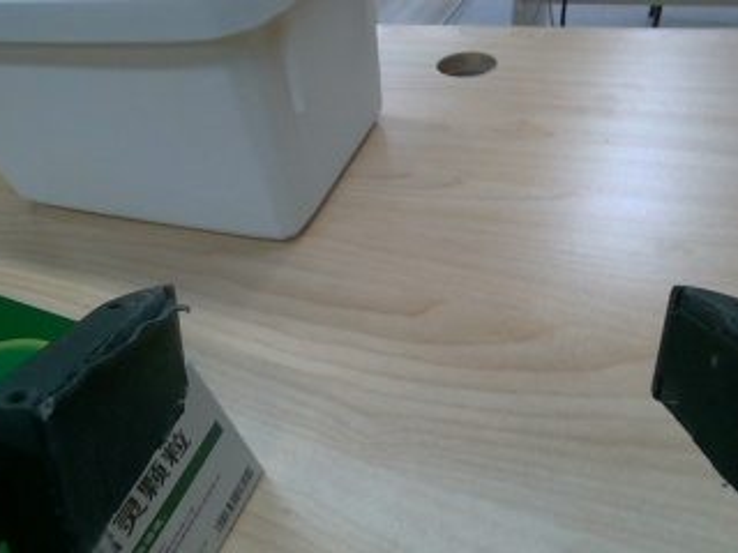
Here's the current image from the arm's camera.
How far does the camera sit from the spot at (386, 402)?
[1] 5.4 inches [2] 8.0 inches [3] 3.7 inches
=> 2
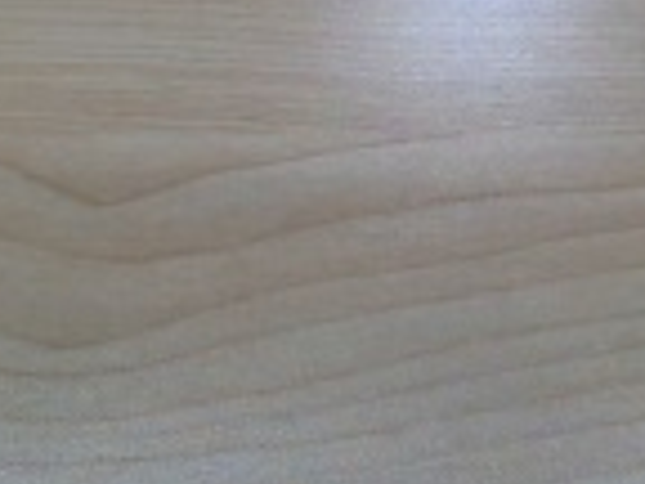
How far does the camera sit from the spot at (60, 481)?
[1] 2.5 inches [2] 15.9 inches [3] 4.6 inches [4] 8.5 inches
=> 3
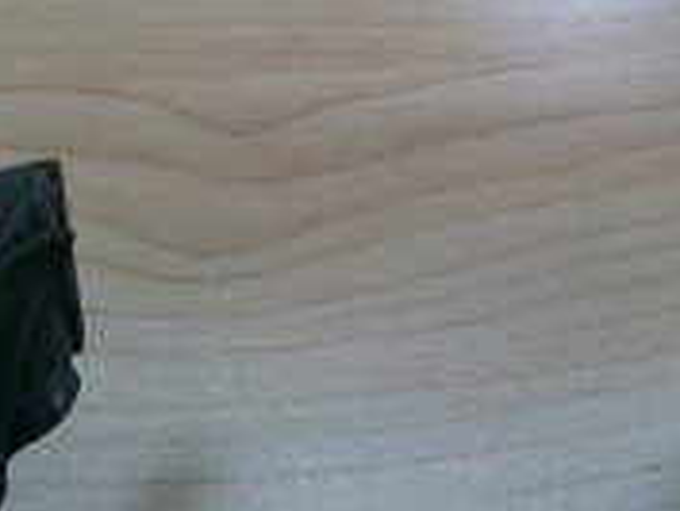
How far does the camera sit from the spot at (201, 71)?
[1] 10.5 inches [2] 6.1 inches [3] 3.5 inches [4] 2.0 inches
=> 2
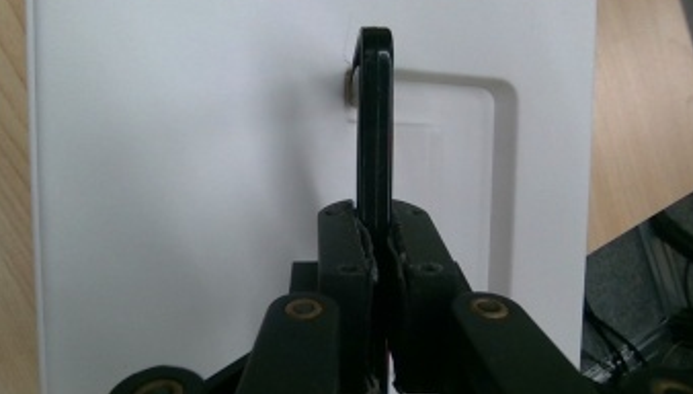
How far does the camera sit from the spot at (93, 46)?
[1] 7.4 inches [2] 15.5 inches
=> 1
